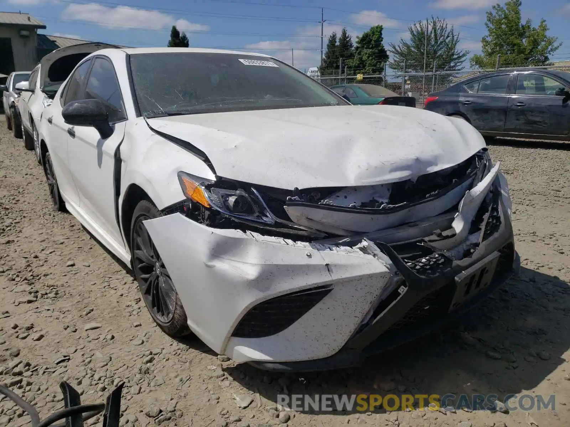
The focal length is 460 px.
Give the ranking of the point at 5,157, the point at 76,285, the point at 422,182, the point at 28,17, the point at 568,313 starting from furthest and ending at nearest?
the point at 28,17, the point at 5,157, the point at 76,285, the point at 568,313, the point at 422,182

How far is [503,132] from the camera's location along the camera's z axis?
8.61 meters

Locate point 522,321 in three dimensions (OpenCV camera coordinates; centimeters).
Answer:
(135, 62, 261)

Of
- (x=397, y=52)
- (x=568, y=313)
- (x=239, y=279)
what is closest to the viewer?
(x=239, y=279)

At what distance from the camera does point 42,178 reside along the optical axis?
675cm

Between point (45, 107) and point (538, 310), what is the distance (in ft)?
15.9

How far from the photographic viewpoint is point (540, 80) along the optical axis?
8281 millimetres

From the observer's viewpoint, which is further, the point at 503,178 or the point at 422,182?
the point at 503,178

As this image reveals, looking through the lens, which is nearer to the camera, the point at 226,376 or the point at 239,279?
the point at 239,279

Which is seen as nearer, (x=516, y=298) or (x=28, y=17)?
(x=516, y=298)

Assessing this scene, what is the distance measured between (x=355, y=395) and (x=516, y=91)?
8157mm

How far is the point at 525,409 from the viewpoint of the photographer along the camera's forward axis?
1963mm

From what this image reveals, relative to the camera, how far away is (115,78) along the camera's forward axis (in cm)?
304

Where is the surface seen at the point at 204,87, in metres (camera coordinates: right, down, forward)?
(-0.54, -0.84, 3.07)

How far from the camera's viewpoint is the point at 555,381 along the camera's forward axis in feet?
6.93

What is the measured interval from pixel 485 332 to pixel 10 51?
31897 mm

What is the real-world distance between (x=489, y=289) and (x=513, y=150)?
691 cm

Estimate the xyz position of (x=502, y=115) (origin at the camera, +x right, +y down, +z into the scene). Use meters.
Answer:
(4.06, -1.84, 8.57)

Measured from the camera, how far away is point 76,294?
3113mm

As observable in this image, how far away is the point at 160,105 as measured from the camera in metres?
2.76

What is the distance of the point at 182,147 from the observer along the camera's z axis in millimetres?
2193

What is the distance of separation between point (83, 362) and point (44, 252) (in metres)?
1.84

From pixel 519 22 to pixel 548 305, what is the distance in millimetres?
33375
